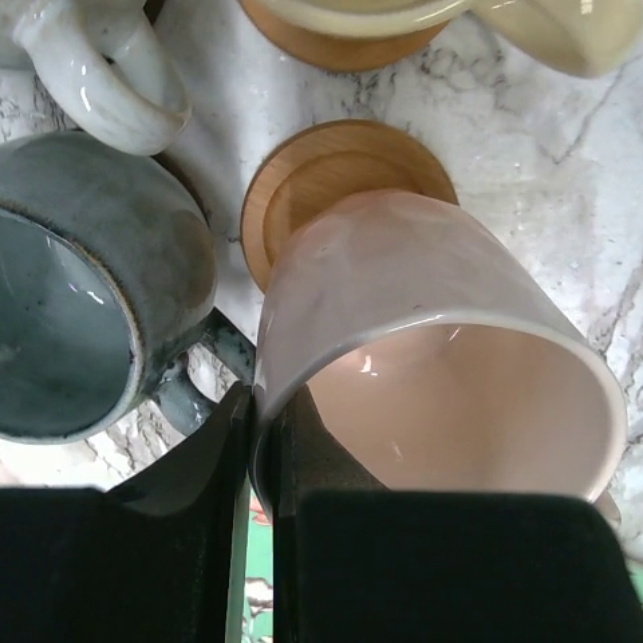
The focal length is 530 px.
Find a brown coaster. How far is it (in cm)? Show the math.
Pixel: (338, 160)
Endpoints: (241, 230), (424, 146)
Size in pixels = √((424 - 241)² + (230 - 146)²) = 201 px
True size ≈ 7.9 cm
Depth = focal length · true size / size in pixels = 530 · 7.9 / 201 = 20.8 cm
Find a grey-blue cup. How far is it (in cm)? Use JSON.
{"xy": [46, 280], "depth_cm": 22.2}
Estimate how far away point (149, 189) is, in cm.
16.6
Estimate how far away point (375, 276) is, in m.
0.120
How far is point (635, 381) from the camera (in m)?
0.242
